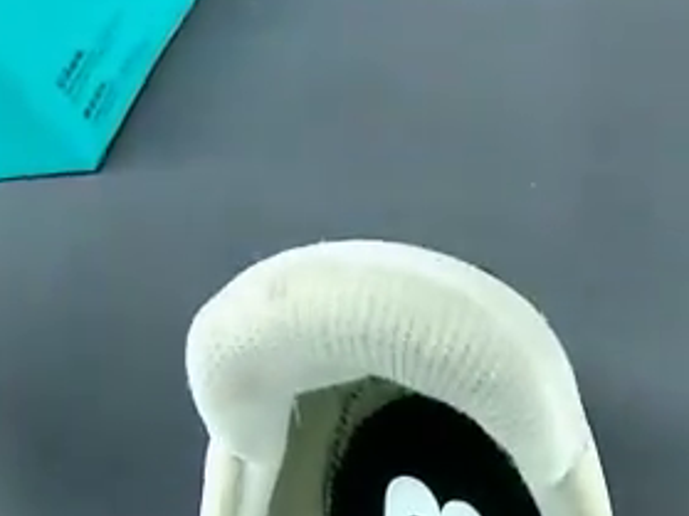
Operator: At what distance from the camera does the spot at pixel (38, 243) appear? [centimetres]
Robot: 21.9 cm
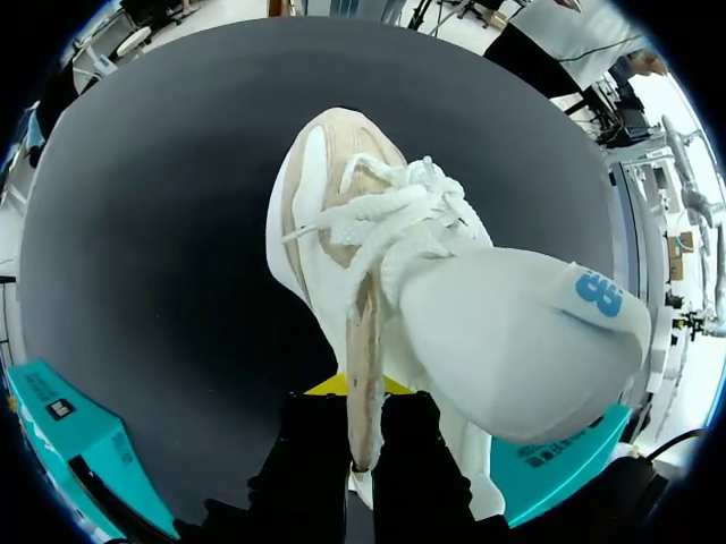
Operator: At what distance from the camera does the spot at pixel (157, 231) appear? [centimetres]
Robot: 17.7 cm
